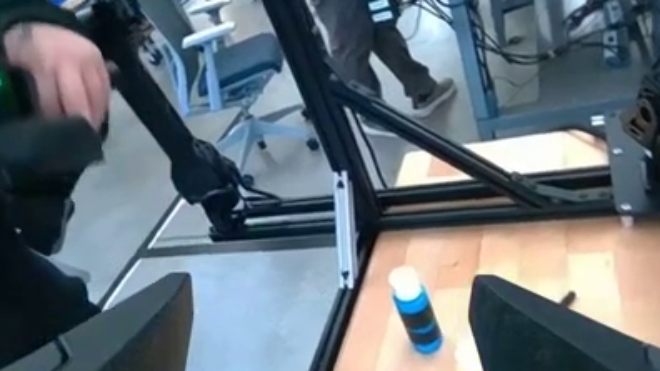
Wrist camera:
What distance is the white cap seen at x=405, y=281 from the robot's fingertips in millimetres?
440 mm
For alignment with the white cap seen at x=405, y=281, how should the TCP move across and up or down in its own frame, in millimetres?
right by 106 mm and down by 202 mm
